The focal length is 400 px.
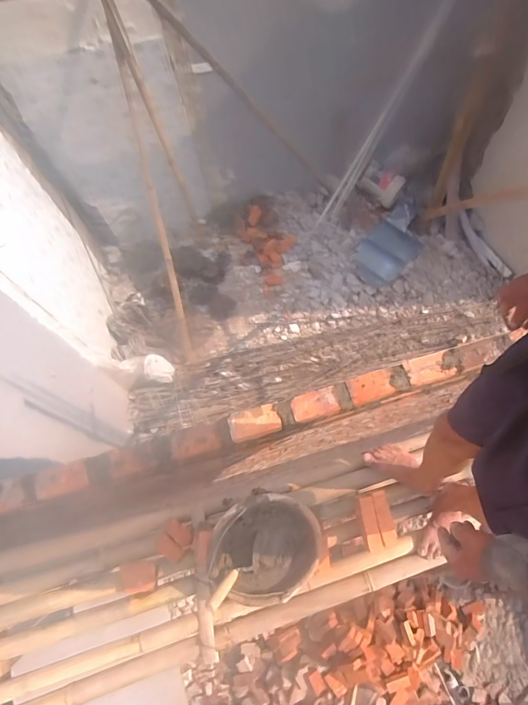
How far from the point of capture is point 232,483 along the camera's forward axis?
1.69 metres

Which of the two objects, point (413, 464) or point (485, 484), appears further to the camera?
point (413, 464)

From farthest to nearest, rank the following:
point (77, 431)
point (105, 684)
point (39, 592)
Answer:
point (77, 431)
point (39, 592)
point (105, 684)

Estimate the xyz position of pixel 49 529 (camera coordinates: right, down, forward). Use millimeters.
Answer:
(-727, 620, 1385)

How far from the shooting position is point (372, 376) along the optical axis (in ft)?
3.99

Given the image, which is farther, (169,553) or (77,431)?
(77,431)

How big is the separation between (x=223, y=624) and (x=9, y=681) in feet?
1.74

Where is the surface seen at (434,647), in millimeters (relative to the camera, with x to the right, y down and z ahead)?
(1040, 1813, 2095)

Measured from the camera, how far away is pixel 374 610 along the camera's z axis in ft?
7.53

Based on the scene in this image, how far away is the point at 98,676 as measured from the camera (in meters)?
0.98

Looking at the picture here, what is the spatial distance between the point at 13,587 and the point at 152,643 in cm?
39.5

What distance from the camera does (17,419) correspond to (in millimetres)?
2035

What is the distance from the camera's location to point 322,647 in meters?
2.25

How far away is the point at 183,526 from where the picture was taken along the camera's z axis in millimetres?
1156

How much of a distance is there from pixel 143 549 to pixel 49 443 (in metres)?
1.34

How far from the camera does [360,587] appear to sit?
1047 mm

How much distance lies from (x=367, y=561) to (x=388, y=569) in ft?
0.21

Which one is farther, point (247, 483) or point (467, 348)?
point (247, 483)

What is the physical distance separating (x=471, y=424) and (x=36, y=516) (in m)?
1.38

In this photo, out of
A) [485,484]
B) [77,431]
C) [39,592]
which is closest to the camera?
[485,484]

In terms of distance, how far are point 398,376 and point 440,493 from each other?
39.2cm

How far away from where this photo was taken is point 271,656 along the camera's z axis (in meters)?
2.28

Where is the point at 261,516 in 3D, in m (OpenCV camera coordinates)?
(-0.003, 0.451, 1.029)
